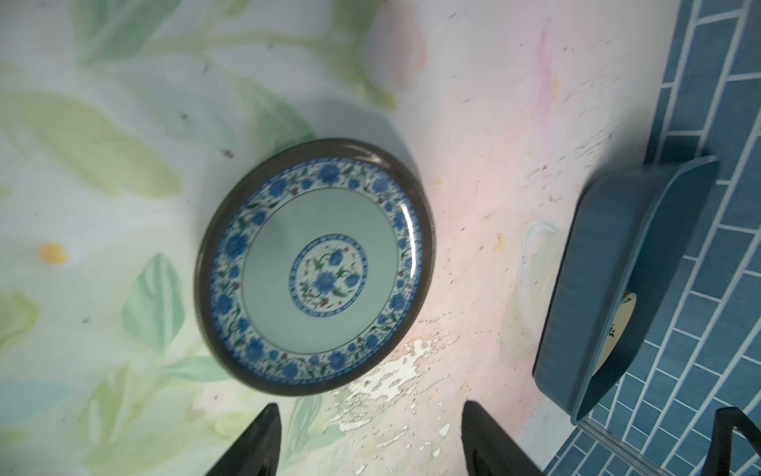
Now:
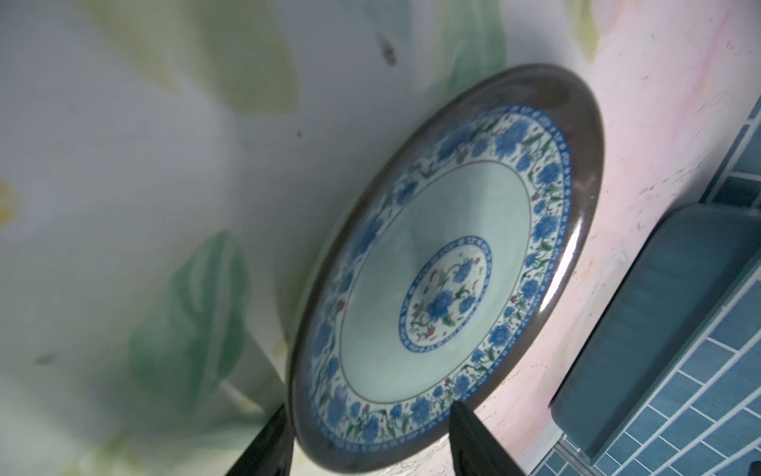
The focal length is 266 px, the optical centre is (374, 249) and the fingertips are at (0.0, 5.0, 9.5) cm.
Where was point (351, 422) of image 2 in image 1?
[270, 363]
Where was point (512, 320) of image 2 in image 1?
[404, 289]
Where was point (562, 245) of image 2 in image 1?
[422, 229]
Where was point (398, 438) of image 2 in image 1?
[317, 378]
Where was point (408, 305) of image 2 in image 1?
[294, 284]
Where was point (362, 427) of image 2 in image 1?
[281, 367]
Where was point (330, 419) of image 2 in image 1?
[248, 356]
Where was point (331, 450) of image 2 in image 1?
[252, 375]
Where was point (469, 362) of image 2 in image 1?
[376, 324]
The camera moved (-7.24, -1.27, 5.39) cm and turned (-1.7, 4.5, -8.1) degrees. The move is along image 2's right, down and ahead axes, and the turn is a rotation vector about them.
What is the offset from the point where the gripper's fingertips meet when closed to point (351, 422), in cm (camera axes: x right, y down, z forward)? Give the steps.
Same point in image 1: (270, 363)
Lens distortion: small
Corrected for the turn = (270, 363) rotated by (1.7, -4.5, 8.1) degrees = (231, 340)
Disparity in x = 231 - 351 = -120 px
Pixels from centre = 231 - 374 = -143 px
Depth = (focal length * move right - pixels from centre * move ahead) / disparity = (266 * (-7.24) - (-143) * 5.39) / (-120) = (-1925.84 - (-770.77)) / (-120) = -1155.07 / (-120) = 9.6 cm
Right of the camera: about -0.8 cm
Down from the camera: about 5.9 cm
Offset = (right, down, depth) - fingertips = (-0.8, 5.9, 9.6) - (0.0, 5.0, 9.5) = (-0.8, 0.9, 0.1) cm
If I closed now, would that point be between the fingertips? yes
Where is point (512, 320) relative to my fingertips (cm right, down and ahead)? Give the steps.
Same point in image 1: (404, 289)
Lens distortion: small
Corrected for the turn = (404, 289) rotated by (1.7, -4.5, 8.1) degrees = (378, 283)
Disparity in x = 378 - 512 = -134 px
Pixels from centre = 378 - 374 = 4 px
Depth = (focal length * move right - pixels from centre * move ahead) / disparity = (266 * (-7.24) - 4 * 5.39) / (-134) = (-1925.84 - 21.56) / (-134) = -1947.4 / (-134) = 14.5 cm
Right of the camera: about 7.5 cm
Down from the camera: about 3.7 cm
Offset = (right, down, depth) - fingertips = (7.5, 3.7, 14.5) - (0.0, 5.0, 9.5) = (7.5, -1.3, 5.0) cm
If I closed now, would that point be between the fingertips? no
